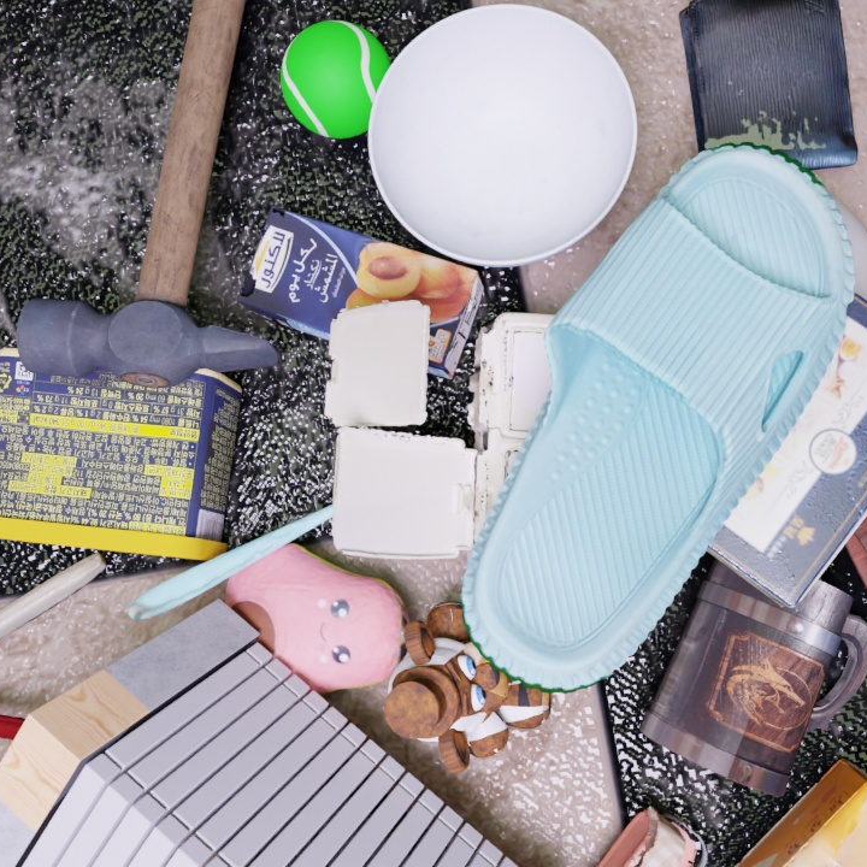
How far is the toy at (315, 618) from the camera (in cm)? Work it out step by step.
Endpoints: (257, 561), (390, 677)
Real size ~ 9.8 cm
Apparent size = sqrt((390 - 257)**2 + (677 - 561)**2) = 176 px
Focal length ~ 1100 px
Distance = focal length * real size / apparent size = 1100 * 9.8 / 176 = 61.2 cm
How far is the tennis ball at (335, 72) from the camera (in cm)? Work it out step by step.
Endpoints: (334, 20), (334, 139)
Real size ~ 6.9 cm
Apparent size = 139 - 20 = 119 px
Distance = focal length * real size / apparent size = 1100 * 6.9 / 119 = 63.8 cm
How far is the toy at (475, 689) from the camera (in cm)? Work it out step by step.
Endpoints: (415, 620), (525, 728)
Real size ~ 8.1 cm
Apparent size = sqrt((525 - 415)**2 + (728 - 620)**2) = 154 px
Distance = focal length * real size / apparent size = 1100 * 8.1 / 154 = 57.9 cm
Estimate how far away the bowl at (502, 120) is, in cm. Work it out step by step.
Endpoints: (366, 137), (636, 137)
Real size ~ 15.3 cm
Apparent size = 636 - 366 = 270 px
Distance = focal length * real size / apparent size = 1100 * 15.3 / 270 = 62.3 cm
